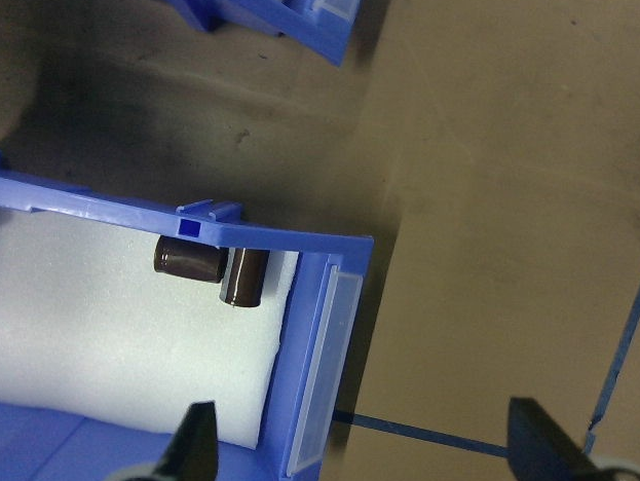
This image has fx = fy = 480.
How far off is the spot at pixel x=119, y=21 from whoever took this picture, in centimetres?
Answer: 35.9
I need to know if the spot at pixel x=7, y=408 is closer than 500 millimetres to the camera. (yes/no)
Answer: Yes.
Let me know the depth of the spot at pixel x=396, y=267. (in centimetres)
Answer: 39.0
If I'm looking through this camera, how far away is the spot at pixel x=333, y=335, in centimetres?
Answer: 33.0
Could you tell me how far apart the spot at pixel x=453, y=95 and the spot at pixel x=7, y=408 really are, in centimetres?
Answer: 41.2
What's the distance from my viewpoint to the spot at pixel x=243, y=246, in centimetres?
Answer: 25.4
